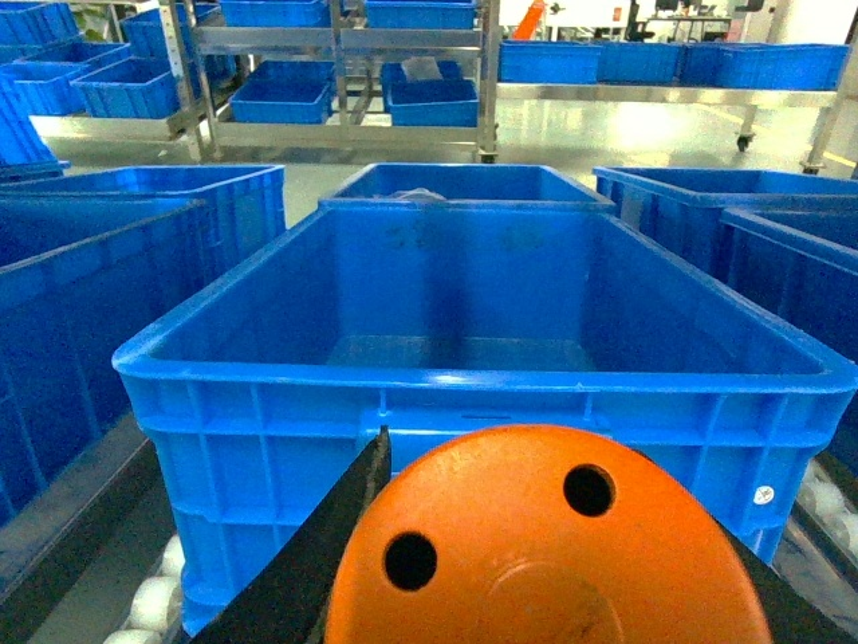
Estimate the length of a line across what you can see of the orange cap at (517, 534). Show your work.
Real size ≈ 4.8 cm
Edge pixels: (351, 534), (725, 534)
Size in the image = 725 - 351 = 374 px
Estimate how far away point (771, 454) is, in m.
0.232
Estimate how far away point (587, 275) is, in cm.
61.1
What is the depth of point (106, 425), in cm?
44.6
